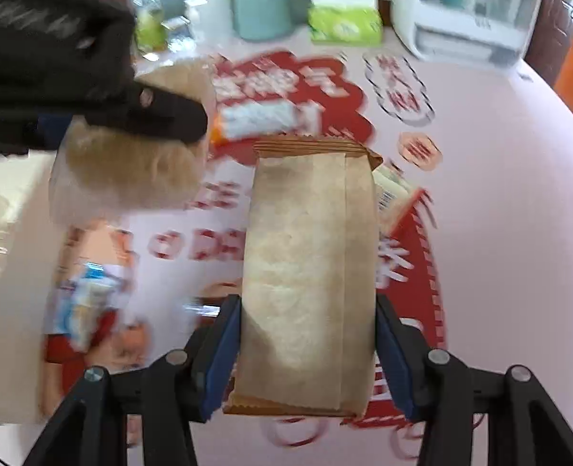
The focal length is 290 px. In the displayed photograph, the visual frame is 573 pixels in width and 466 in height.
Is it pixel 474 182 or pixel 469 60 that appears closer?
pixel 474 182

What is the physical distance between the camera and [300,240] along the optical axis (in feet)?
0.38

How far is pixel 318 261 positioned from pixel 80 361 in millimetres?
254

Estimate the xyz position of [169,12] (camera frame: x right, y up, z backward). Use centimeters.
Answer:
(-28.1, 50.2, -49.3)

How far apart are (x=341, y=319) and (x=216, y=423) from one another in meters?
0.15

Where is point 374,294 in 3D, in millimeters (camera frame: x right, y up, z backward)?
(34, -24, -108)

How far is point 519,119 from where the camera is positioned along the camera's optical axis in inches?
12.46

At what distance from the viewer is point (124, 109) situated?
76 mm

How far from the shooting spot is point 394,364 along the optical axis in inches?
3.00

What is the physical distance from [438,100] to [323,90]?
0.17 m

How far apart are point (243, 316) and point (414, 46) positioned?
50.4cm

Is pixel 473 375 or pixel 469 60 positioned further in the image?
pixel 469 60

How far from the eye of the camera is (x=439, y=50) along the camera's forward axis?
0.39 m

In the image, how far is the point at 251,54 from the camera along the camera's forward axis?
455 mm

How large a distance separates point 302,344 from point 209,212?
0.657ft

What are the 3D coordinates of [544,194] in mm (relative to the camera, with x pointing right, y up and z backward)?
(306, 43, -246)

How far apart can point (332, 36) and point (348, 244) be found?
0.48 metres

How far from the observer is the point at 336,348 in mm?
101

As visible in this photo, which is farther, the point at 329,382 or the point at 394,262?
the point at 394,262

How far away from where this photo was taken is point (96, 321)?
22.1 centimetres

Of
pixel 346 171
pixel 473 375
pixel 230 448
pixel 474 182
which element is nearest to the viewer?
pixel 473 375

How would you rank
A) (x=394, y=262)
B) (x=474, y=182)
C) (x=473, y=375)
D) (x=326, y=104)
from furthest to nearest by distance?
(x=326, y=104), (x=474, y=182), (x=394, y=262), (x=473, y=375)

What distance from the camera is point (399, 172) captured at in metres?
0.28
